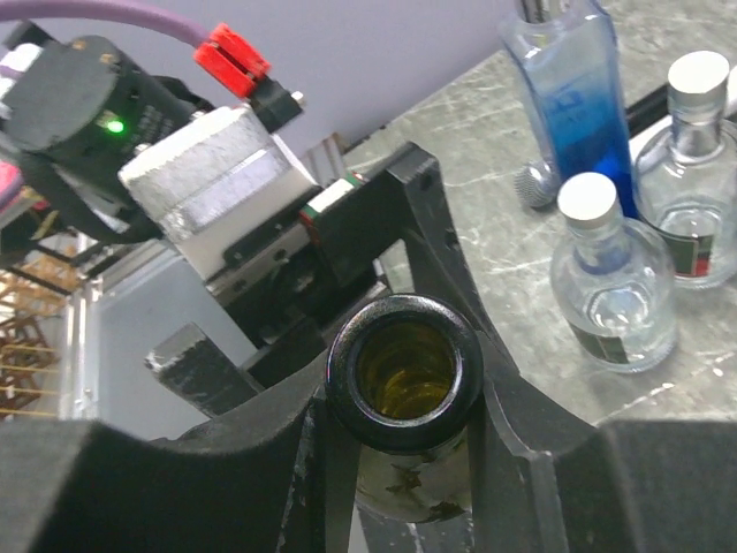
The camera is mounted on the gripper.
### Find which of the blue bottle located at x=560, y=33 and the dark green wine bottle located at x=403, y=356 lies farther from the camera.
the blue bottle

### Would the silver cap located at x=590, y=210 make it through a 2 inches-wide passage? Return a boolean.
true

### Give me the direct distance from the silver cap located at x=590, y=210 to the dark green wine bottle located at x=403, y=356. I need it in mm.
207 millimeters

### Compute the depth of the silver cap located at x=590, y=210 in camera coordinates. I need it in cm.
28.9 centimeters

